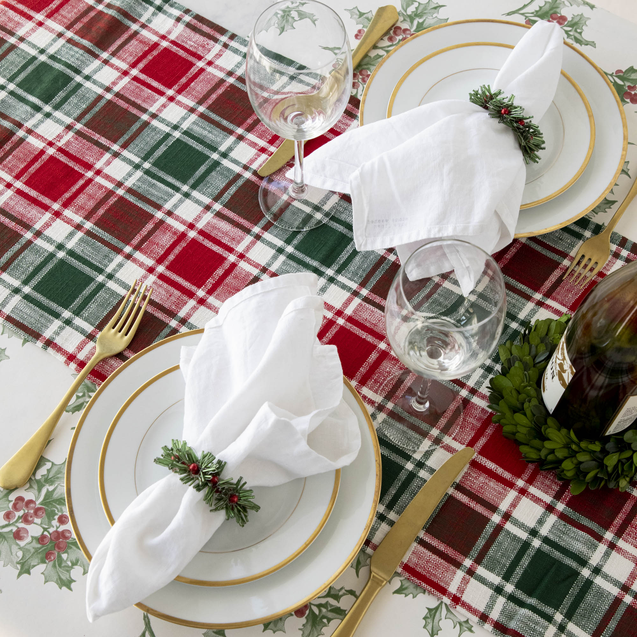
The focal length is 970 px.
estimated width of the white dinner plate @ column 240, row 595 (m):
0.234
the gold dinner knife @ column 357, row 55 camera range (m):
1.036
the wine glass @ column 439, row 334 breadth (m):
0.090
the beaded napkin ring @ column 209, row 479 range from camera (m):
0.716
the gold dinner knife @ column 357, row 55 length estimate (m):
0.229
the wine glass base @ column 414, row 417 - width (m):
0.074
